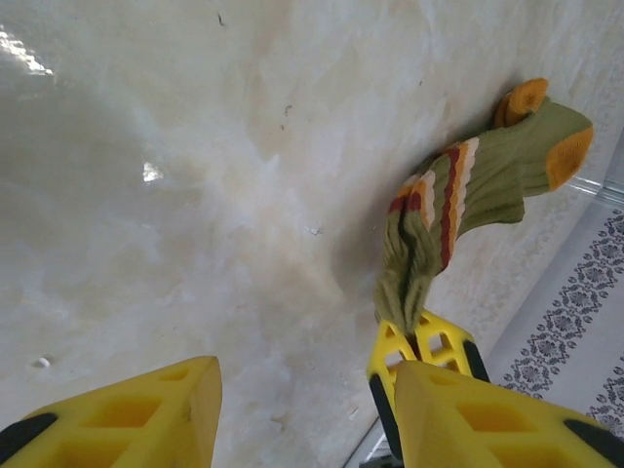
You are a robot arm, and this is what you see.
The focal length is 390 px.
### What's the range from the camera to pixel 289,126 in inches?
5.2 inches.

### depth of pixel 233,428
(Unit: inches)
7.7 inches.

### Which sits further from the lens, pixel 161,372 or pixel 171,223?
Pixel 171,223.

### Estimate the distance between the camera and pixel 204,351. (Unit: inches)
6.0 inches.

### How far is pixel 623,213 from where the picture was taken in inches?
31.0 inches.

### Not the pixel distance, the real one: how far is pixel 233,428 from pixel 623,213 in inches?
36.5 inches.

### what is distance of pixel 398,388 to the camera
(Unit: inches)
3.6 inches.

### Could you work out the distance between pixel 289,126 and pixel 161,372 in inches?
3.5 inches.

